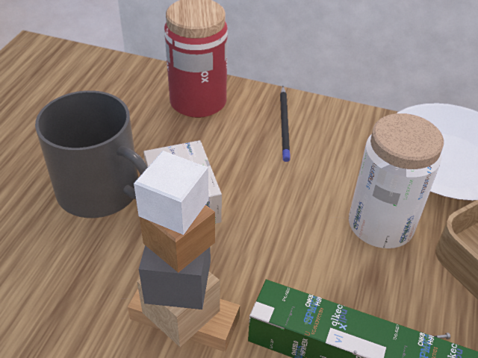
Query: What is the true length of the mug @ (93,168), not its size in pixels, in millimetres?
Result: 132 mm
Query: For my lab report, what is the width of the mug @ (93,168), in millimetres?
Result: 87 mm
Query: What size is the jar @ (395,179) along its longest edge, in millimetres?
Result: 136 mm
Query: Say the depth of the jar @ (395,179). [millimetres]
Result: 522 mm
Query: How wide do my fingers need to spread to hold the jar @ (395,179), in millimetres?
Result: 66 mm
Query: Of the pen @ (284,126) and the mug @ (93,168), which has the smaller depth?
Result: The mug
